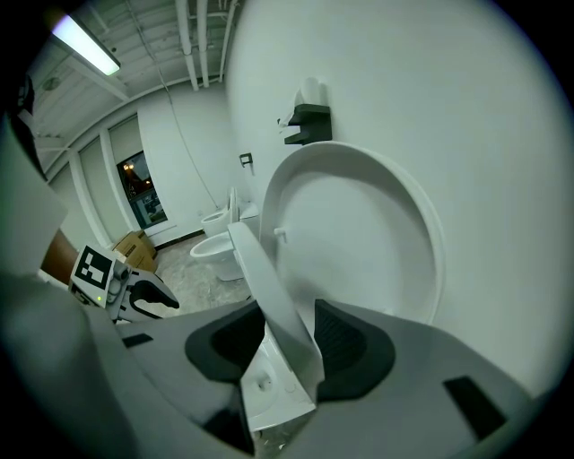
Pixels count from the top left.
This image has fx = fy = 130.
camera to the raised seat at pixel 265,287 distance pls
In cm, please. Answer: 10.2
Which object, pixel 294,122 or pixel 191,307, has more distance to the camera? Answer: pixel 191,307
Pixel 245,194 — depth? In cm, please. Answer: 241.2
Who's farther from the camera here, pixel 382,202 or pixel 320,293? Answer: pixel 320,293
